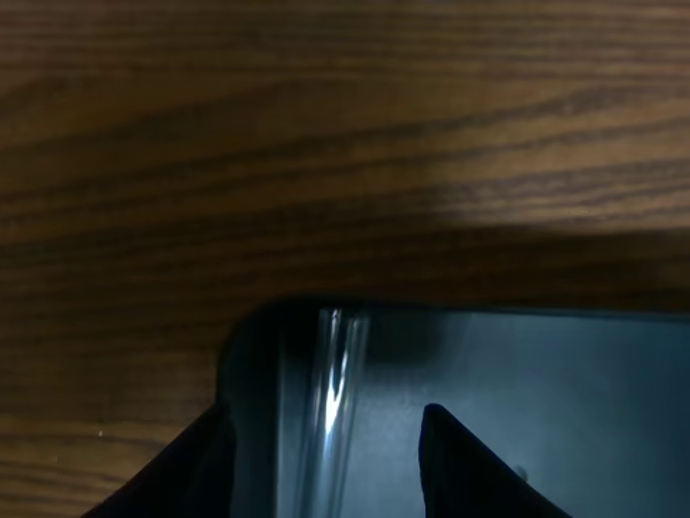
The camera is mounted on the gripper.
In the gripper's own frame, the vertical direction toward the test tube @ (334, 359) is down.
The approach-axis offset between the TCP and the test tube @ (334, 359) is 2.3 in.
